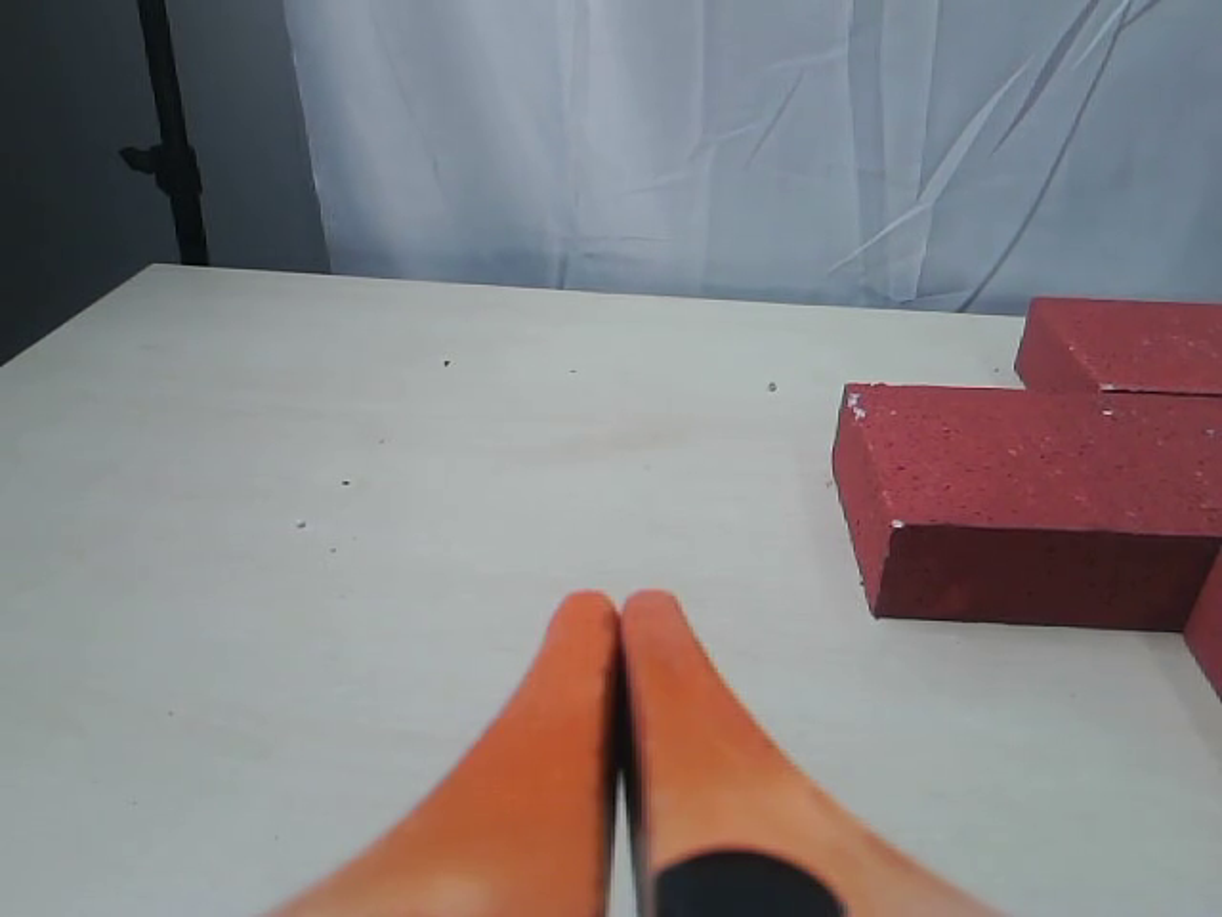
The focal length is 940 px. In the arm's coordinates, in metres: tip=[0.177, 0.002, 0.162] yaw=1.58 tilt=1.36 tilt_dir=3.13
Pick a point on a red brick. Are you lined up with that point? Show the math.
Red brick: pixel (1203, 631)
Where the gripper would land if lowered vertically: below the image
Gap right in the image: about 0.250 m
Gap up in the image: about 0.189 m
Image right, in the arm's axes = (cos(yaw), sin(yaw)) = (cos(1.58), sin(1.58)) = (-0.009, 1.000)
Image up, in the arm's axes = (-sin(yaw), cos(yaw)) = (-1.000, -0.009)
Move = gap right * image right + gap up * image up = 0.250 * (-0.009, 1.000) + 0.189 * (-1.000, -0.009) = (-0.191, 0.248) m
Goal = tip + move = (0.177, 0.002) + (-0.191, 0.248) = (-0.014, 0.250) m
Length of the move = sqrt((-0.191)^2 + 0.248^2) = 0.313 m
Lined up (within 0.02 m)? 0.313 >= 0.02, so no
